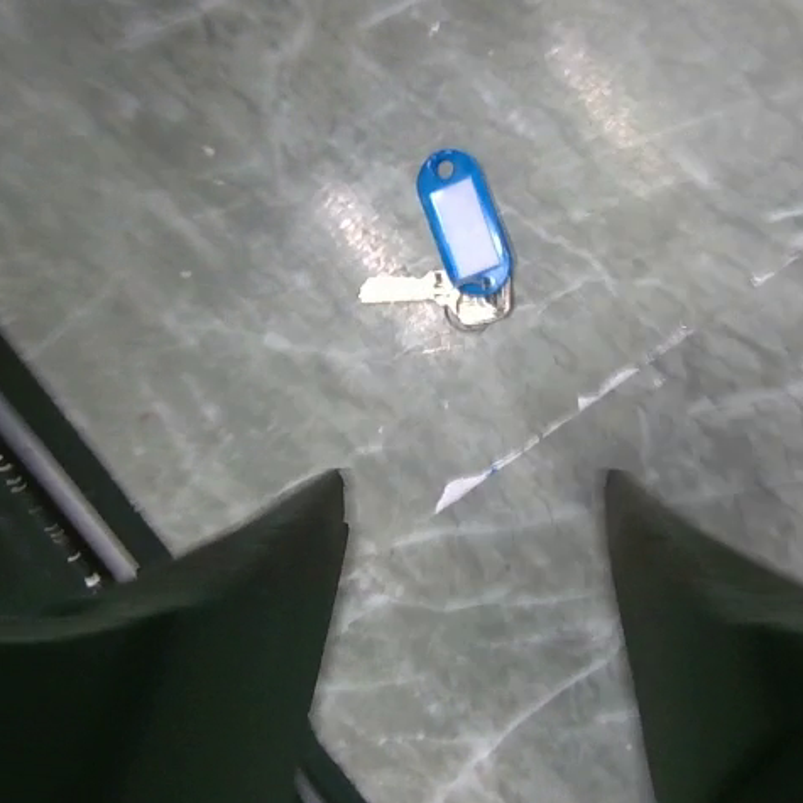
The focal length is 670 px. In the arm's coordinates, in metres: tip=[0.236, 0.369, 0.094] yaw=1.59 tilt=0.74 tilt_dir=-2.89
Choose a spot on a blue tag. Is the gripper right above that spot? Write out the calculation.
Blue tag: pixel (452, 186)
Spot straight below the gripper: (532, 421)
Error right in the image ≈ -0.026 m
Error up in the image ≈ 0.077 m
Image right, in the arm's axes = (cos(yaw), sin(yaw)) = (cos(1.59), sin(1.59)) = (-0.019, 1.000)
Image up, in the arm's axes = (-sin(yaw), cos(yaw)) = (-1.000, -0.019)
Move = error right × image right + error up × image up = -0.026 × (-0.019, 1.000) + 0.077 × (-1.000, -0.019) = (-0.077, -0.027) m
Goal = tip + move = (0.236, 0.369) + (-0.077, -0.027) = (0.159, 0.342) m
Distance to move = √((-0.077)² + (-0.027)²) = 0.082 m
Lined up (within 0.02 m)? 0.082 ≥ 0.02, so no
